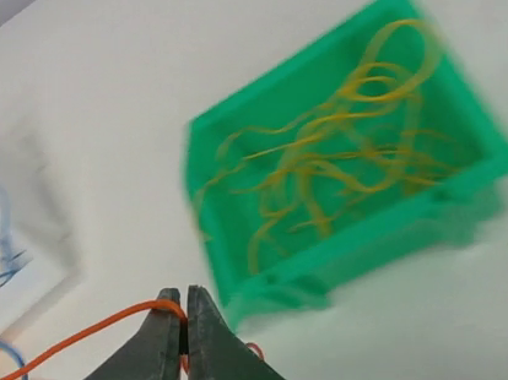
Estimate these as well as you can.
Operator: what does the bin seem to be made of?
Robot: it looks like plastic.
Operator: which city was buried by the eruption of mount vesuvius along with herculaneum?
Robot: it was pompeii, buried in 79 ad.
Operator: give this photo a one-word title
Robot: tangled
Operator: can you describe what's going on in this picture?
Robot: a green bin holding a tangle of yellow, stretchy-looking bands sits on a pale surface. black gripper fingers poke in from the bottom with an orange-red band looped around them. there's also part of a white object with something blue at the left edge, and the whole view is a bit blurry.
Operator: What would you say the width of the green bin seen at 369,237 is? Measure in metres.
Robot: Probably around 0.172m.
